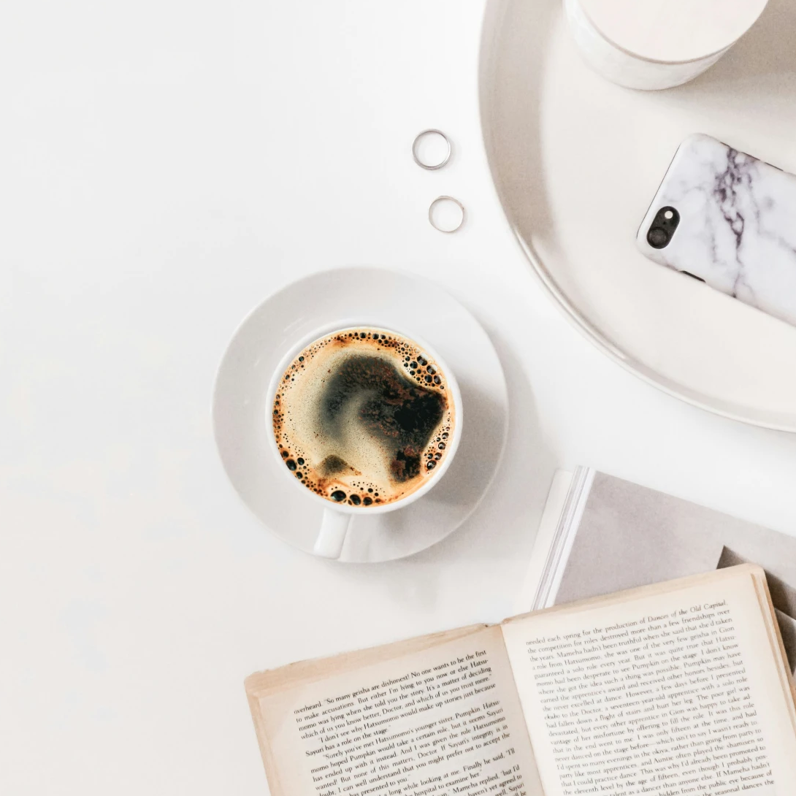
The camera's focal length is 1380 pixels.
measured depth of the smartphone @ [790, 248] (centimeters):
64.2
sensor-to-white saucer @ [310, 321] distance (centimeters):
69.7
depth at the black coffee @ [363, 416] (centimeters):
68.3
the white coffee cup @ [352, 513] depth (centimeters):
66.3
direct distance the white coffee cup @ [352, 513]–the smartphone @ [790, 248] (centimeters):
24.0
